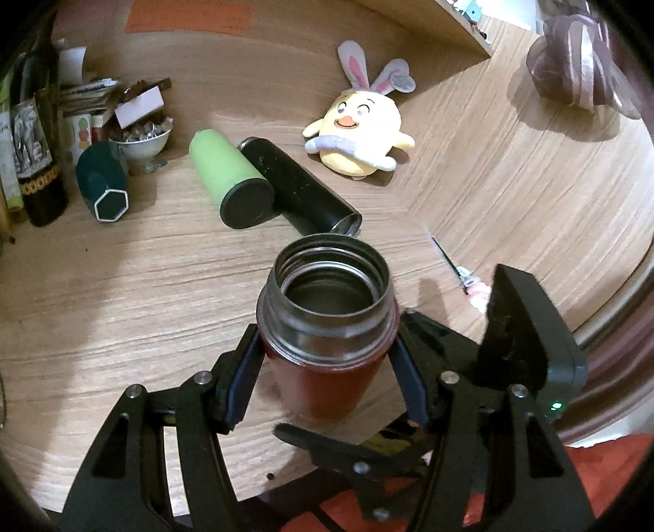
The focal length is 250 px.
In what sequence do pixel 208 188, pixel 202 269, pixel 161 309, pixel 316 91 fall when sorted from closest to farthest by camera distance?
pixel 161 309 < pixel 202 269 < pixel 208 188 < pixel 316 91

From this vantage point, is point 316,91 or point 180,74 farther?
point 316,91

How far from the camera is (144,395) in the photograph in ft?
0.202

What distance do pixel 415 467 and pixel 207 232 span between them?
0.277m

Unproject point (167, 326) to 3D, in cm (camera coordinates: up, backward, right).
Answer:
(-5.0, -16.8, -12.8)

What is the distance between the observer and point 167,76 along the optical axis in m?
0.255

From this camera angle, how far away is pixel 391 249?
357mm

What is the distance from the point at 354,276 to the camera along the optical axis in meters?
0.109

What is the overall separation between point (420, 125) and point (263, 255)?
38.5 centimetres

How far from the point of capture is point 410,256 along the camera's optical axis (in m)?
0.363

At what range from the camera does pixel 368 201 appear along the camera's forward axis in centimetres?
43.7

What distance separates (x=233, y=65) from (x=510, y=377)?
0.511 meters

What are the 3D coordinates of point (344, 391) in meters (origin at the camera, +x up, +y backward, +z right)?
(-0.057, -0.104, 0.008)

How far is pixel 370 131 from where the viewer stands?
38.2 centimetres

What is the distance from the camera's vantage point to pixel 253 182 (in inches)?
9.27

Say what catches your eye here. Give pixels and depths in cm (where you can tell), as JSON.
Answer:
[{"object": "cup", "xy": [327, 327], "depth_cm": 8.3}, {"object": "green bottle", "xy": [229, 180], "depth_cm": 23.2}, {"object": "black bottle", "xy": [299, 184], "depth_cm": 27.2}, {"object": "bowl", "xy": [143, 139], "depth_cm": 24.4}, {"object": "dark green hexagonal container", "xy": [102, 184]}, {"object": "yellow bunny-eared plush", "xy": [360, 139], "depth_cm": 38.5}]

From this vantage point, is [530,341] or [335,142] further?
[335,142]

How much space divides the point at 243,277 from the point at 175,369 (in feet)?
0.359
